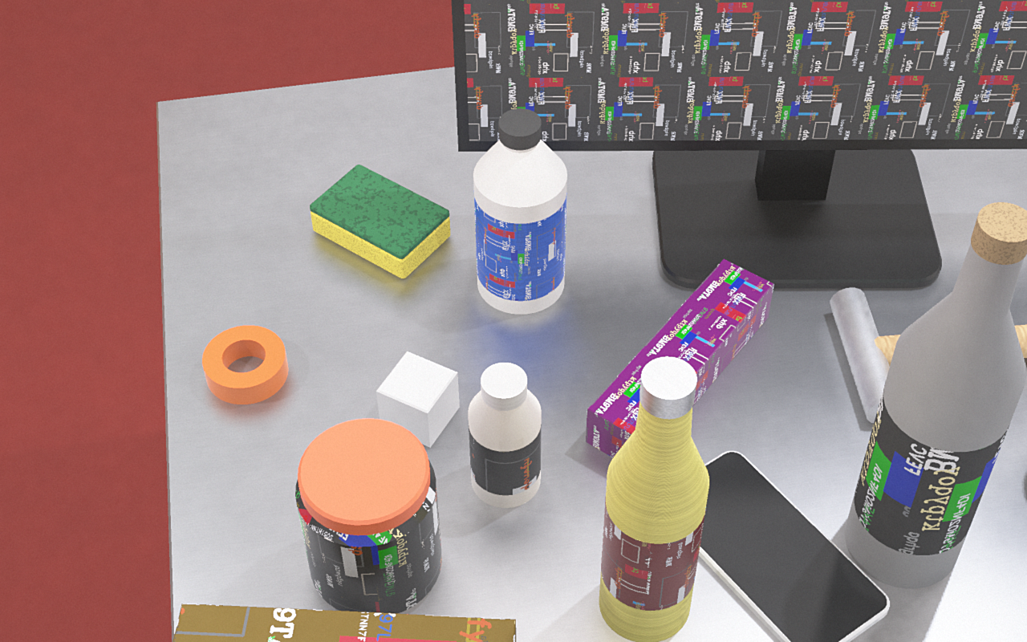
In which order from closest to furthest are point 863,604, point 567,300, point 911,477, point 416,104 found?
point 911,477 → point 863,604 → point 567,300 → point 416,104

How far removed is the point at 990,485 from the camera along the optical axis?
3.441 feet

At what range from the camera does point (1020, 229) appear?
79.1 centimetres

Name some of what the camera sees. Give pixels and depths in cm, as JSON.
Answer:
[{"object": "monitor", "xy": [765, 102], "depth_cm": 113.6}, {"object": "jar", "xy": [369, 517], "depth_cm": 90.3}]

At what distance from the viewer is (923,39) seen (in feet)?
3.58

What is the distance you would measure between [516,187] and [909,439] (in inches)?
13.24

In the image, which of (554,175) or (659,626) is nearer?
(659,626)

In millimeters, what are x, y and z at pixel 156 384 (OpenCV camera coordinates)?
(-451, 81, 1905)

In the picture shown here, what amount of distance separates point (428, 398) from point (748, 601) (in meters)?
0.26

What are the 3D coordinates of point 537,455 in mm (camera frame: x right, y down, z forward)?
(16, 91, 1016)

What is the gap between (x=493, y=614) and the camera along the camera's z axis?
984 millimetres

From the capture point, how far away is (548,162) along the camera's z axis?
107.7 centimetres

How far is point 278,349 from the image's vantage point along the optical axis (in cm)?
111.2

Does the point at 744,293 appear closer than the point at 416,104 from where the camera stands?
Yes

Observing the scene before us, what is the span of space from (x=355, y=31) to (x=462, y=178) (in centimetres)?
119.1

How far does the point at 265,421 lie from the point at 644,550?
1.091 feet

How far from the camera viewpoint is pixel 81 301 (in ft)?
6.57

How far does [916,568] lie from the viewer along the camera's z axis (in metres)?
0.98
